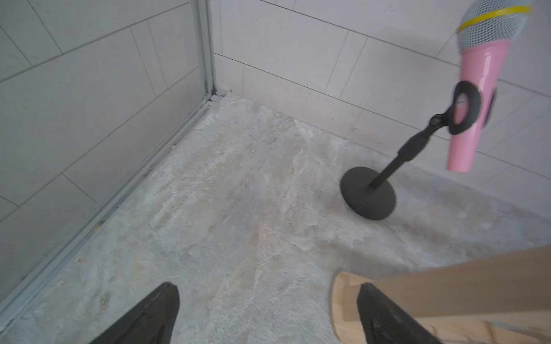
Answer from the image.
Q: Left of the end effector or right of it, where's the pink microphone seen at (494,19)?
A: right
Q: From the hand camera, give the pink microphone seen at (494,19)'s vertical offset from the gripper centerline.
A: up 13.4 cm
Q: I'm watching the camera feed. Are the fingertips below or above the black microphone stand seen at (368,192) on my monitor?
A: below
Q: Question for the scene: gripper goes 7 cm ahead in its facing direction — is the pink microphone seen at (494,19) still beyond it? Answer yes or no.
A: yes
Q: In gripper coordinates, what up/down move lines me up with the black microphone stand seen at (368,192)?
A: down 10.5 cm
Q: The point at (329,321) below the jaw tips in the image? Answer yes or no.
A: yes
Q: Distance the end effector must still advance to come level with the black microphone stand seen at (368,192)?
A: 26.7 cm
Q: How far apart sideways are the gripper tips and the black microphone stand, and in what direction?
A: right 20.0 cm
